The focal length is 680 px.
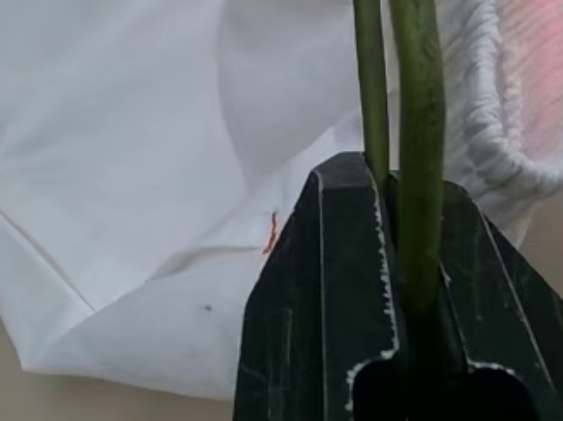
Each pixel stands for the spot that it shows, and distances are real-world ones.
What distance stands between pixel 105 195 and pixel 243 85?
48mm

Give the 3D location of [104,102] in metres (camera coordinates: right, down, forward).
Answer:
(-0.052, -0.032, 0.200)

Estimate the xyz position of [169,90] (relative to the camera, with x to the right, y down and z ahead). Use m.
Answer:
(-0.033, -0.036, 0.199)

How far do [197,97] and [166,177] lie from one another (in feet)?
0.086

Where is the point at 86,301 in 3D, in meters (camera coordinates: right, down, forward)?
(-0.048, 0.022, 0.174)

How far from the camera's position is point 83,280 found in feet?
0.576

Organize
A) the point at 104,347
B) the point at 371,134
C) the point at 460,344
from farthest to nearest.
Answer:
1. the point at 104,347
2. the point at 371,134
3. the point at 460,344

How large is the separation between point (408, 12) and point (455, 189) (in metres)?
0.022

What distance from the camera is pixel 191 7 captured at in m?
0.207

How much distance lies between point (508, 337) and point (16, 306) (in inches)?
5.79

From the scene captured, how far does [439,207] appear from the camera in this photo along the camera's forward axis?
0.067 metres

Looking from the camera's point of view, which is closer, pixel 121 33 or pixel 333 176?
pixel 333 176

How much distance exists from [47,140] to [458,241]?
15.6cm

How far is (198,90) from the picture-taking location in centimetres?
19.7

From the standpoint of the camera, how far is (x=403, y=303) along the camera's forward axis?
67mm

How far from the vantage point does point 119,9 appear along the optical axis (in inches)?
8.30

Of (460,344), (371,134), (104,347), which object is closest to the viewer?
(460,344)

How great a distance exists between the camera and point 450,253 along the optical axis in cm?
6.7

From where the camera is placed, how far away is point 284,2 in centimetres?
16.0

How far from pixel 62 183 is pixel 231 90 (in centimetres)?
5.3

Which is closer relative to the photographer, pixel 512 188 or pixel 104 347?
pixel 512 188

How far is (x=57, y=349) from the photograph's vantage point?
0.561ft
